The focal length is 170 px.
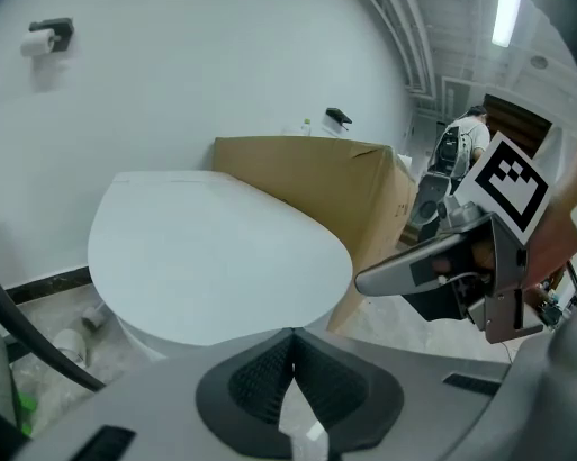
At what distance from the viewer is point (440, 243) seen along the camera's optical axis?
10.5 cm

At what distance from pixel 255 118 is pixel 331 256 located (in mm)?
958

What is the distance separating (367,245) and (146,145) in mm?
893

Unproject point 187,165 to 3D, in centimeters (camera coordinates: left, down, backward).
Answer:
(48.1, -31.6, -72.7)

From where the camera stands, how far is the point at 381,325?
0.724m

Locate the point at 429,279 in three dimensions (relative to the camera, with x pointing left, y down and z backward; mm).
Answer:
(-111, 37, -108)

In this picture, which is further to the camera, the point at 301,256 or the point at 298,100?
the point at 298,100

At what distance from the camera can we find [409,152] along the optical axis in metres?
3.369

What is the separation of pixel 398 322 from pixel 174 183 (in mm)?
1148

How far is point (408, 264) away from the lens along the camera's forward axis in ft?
0.390

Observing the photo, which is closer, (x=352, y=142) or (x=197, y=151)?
(x=352, y=142)

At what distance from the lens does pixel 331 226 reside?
0.385 m

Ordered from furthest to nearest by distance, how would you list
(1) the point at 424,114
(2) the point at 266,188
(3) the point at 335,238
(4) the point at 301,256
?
(1) the point at 424,114
(2) the point at 266,188
(3) the point at 335,238
(4) the point at 301,256

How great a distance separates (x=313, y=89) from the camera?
1025 mm

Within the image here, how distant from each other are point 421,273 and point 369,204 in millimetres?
236

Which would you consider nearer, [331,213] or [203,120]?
[331,213]

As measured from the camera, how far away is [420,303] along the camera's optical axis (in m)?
0.140

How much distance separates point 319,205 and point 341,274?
0.241 metres

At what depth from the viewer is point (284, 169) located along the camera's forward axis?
1.506 ft

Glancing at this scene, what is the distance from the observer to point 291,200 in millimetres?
449

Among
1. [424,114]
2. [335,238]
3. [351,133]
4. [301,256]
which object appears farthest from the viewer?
[424,114]

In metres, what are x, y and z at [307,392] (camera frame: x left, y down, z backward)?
(-0.012, 0.100, -0.078)

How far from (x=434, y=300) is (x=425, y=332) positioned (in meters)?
0.986
